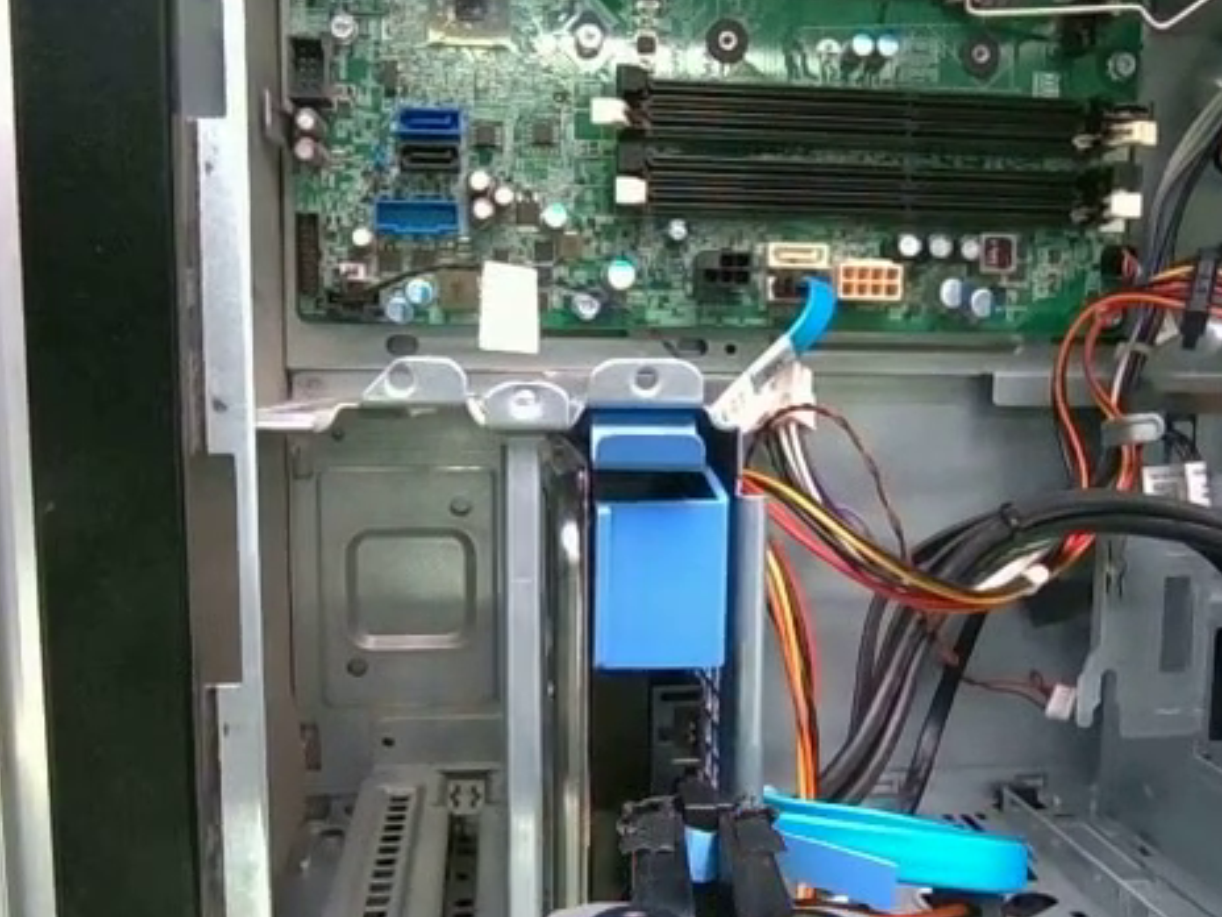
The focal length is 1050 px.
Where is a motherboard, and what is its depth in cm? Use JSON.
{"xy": [672, 72], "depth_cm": 29.5}
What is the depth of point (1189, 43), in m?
0.323
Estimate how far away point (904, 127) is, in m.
0.299
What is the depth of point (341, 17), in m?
0.280
